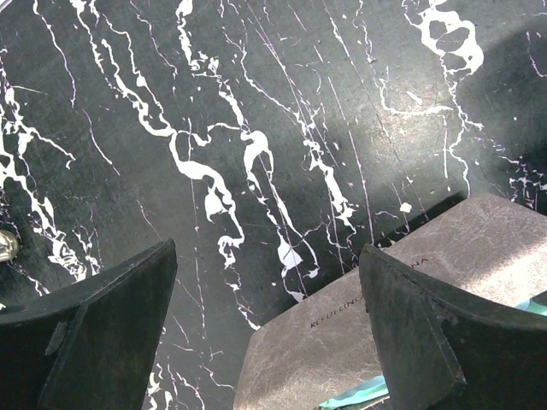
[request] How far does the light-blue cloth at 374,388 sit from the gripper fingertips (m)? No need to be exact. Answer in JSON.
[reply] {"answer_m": 0.08}
